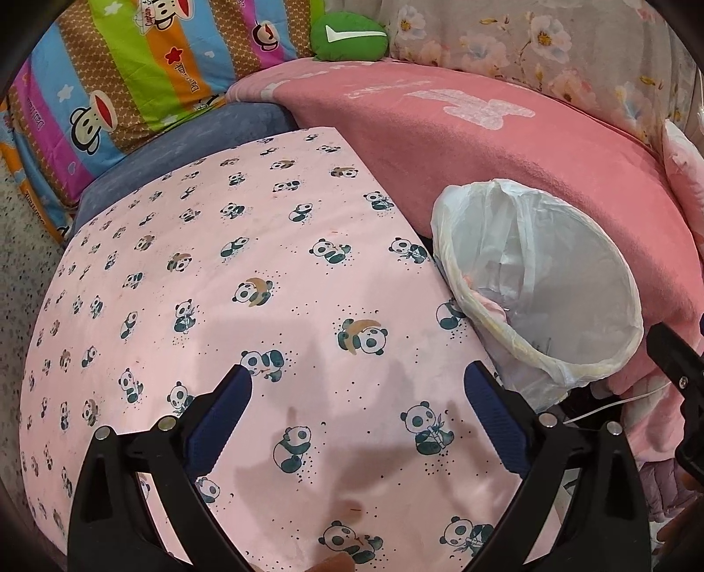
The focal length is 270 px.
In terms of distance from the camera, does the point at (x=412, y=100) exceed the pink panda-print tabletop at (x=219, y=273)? Yes
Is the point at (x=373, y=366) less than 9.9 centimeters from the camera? No
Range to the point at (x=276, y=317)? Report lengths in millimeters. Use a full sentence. The depth of the point at (x=276, y=317) is 202 millimeters.
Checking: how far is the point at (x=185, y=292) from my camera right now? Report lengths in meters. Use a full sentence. Looking through the camera, the point at (x=185, y=292) is about 0.22 meters away.
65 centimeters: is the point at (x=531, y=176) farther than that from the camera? No
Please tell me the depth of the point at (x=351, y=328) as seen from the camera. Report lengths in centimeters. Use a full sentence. From where the picture was taken, the point at (x=351, y=328) is about 19 centimeters away.
